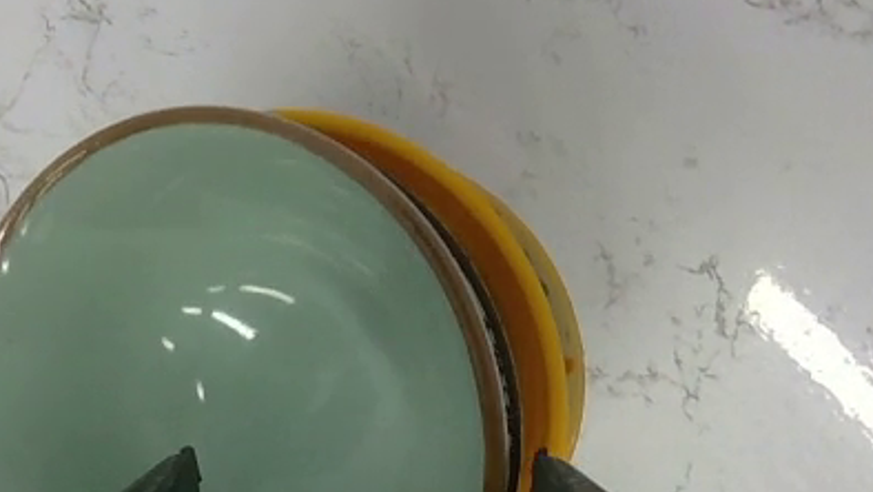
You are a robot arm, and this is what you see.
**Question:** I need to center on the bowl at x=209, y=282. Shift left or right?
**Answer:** left

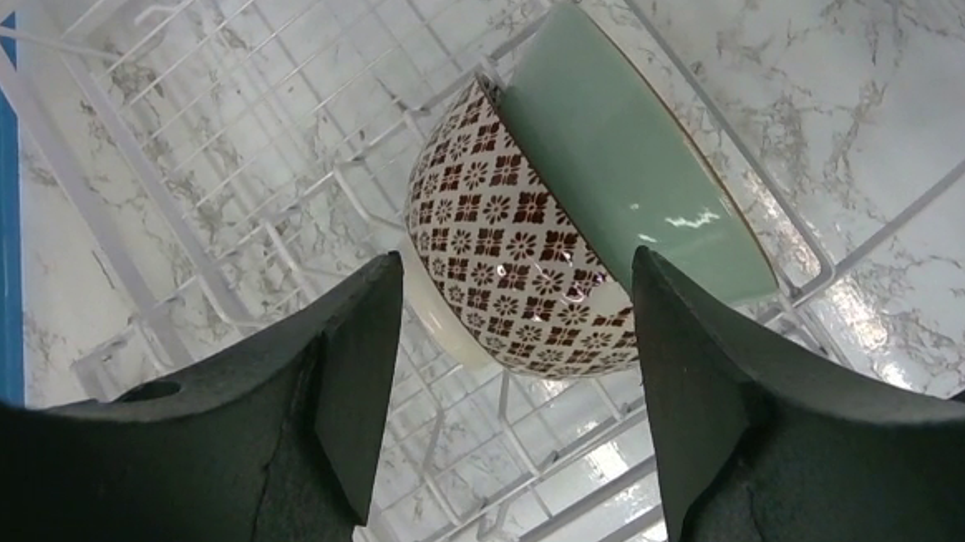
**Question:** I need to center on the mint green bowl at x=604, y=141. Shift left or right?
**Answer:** right

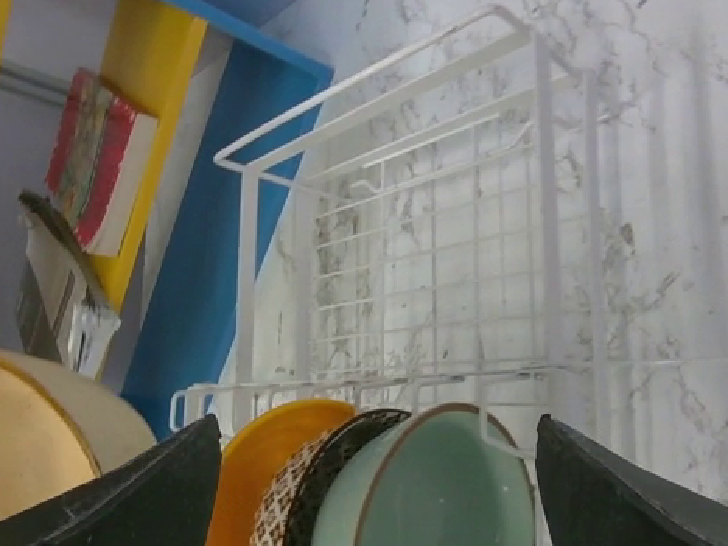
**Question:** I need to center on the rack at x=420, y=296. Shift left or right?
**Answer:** right

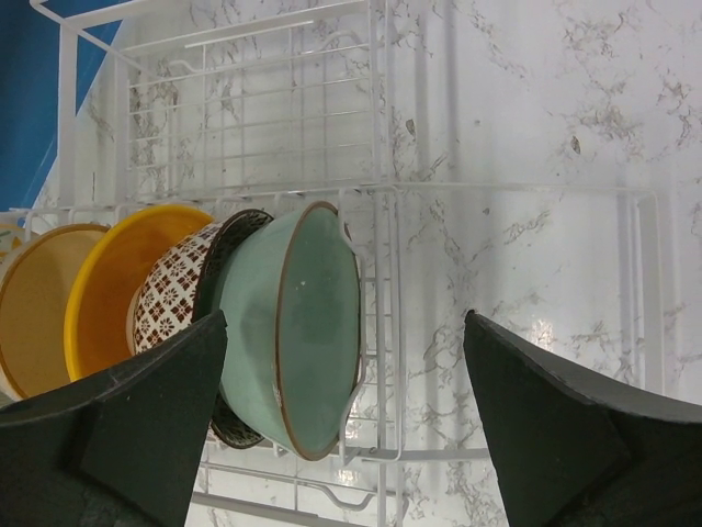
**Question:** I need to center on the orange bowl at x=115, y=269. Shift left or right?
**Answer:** left

